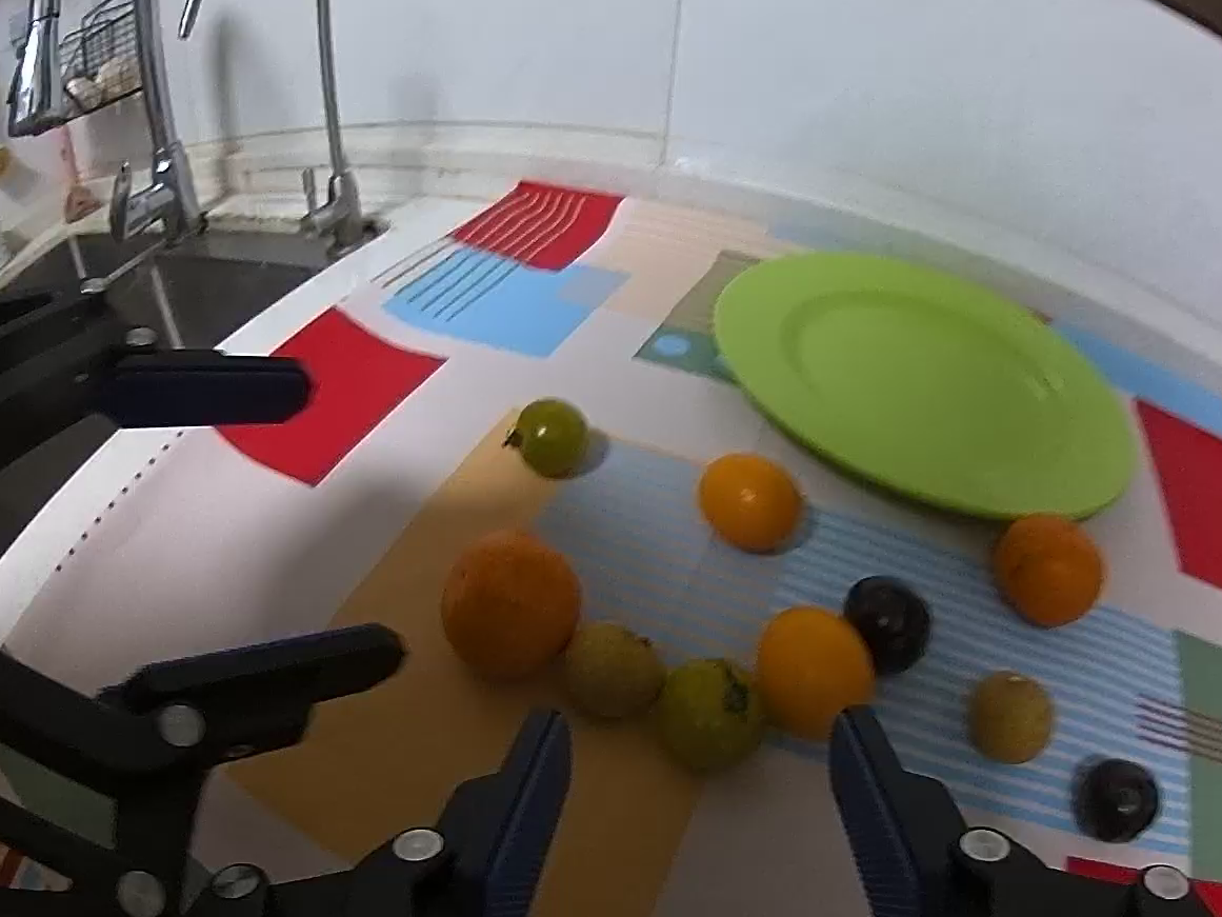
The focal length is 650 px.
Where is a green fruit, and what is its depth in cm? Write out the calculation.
Position in the image: (713, 713)
Endpoints: (690, 660), (727, 770)
Size in pixels = √((727 - 690)² + (770 - 660)²) = 116 px
Real size ≈ 3.0 cm
Distance = focal length × real size / size in pixels = 650 × 3.0 / 116 = 16.8 cm
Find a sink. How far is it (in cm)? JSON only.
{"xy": [197, 279], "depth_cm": 43.4}
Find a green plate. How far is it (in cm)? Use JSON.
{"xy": [921, 379], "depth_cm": 30.2}
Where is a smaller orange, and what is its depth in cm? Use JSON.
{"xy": [813, 670], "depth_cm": 16.5}
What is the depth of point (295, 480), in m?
0.221
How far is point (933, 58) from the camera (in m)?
0.282
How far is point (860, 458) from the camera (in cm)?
23.7
